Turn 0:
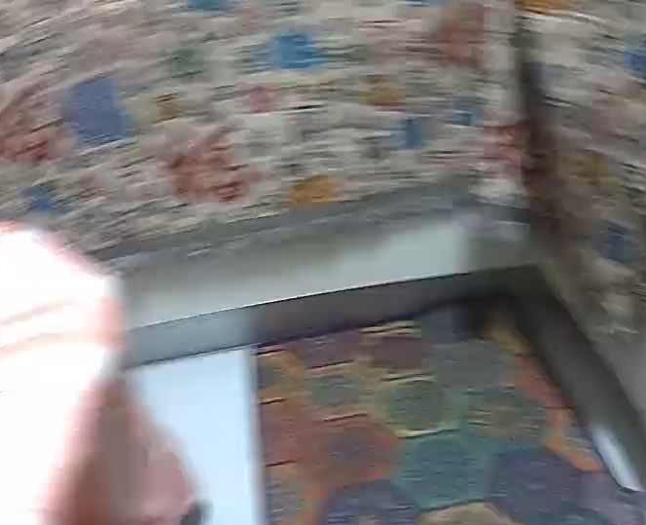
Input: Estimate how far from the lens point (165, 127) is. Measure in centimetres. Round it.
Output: 73 cm
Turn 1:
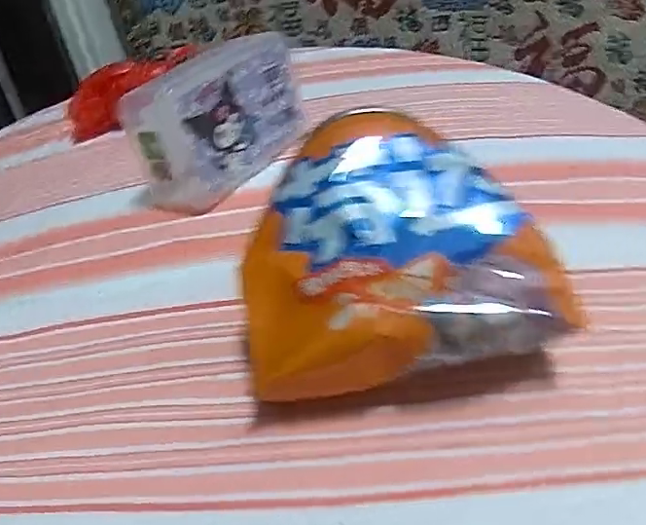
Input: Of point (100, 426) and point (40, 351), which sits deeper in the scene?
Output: Point (40, 351)
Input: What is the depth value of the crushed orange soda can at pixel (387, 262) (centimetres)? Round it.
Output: 14 cm
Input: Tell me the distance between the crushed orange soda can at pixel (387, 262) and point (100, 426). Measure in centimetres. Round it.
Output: 9 cm
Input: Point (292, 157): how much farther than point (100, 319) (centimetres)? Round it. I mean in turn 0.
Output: 47 cm
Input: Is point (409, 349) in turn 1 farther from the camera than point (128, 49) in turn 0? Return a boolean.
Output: False
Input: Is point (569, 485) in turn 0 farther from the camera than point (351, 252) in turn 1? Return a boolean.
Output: True
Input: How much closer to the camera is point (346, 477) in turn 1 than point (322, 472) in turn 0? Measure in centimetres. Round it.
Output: 58 cm
